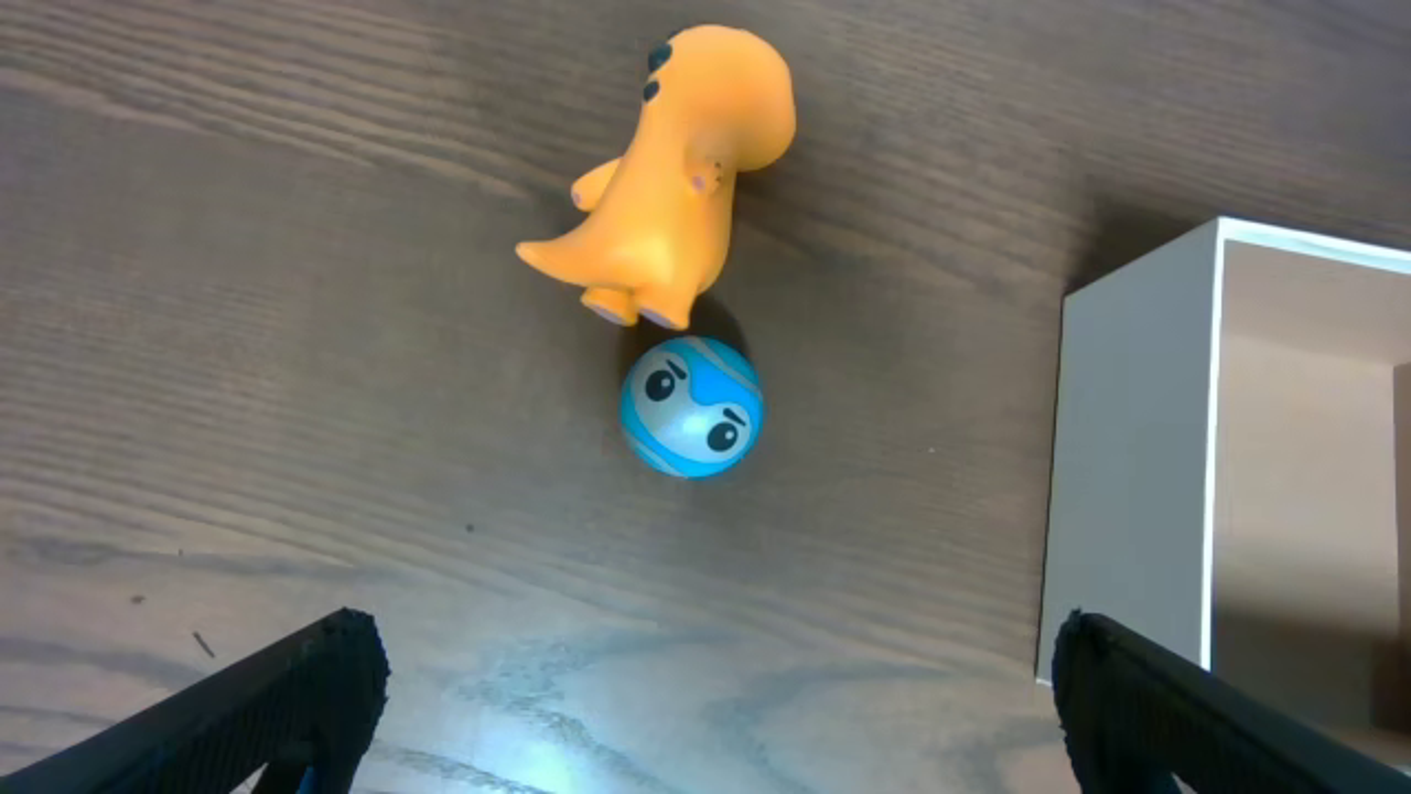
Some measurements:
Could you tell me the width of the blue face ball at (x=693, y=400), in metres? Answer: 0.056 metres
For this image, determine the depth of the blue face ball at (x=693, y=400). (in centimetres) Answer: 27.1 centimetres
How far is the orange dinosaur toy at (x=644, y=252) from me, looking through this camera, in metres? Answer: 0.282 metres
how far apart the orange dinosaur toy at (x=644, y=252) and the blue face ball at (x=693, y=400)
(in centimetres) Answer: 6.2 centimetres
